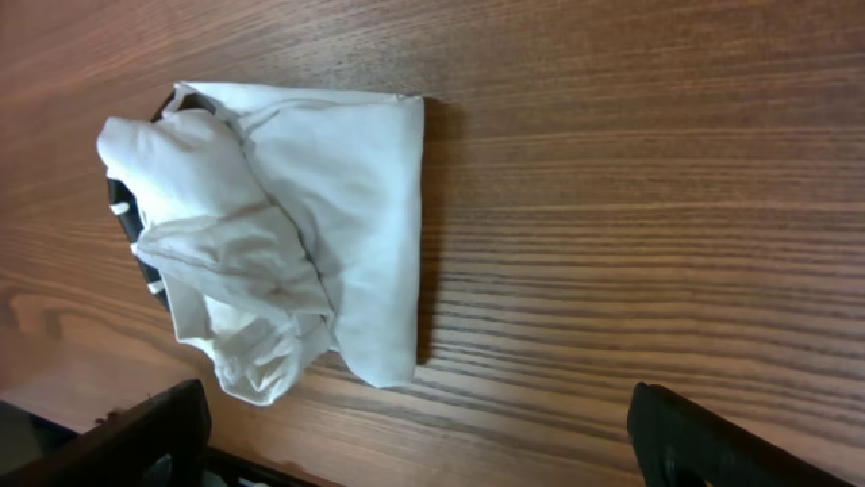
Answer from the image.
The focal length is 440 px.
Q1. fingertips to the cloth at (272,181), full move in tool frame pls
Options: right: 8.8 cm, up: 0.1 cm, forward: 16.3 cm | left: 8.8 cm, up: 0.1 cm, forward: 16.3 cm
A1. left: 8.8 cm, up: 0.1 cm, forward: 16.3 cm

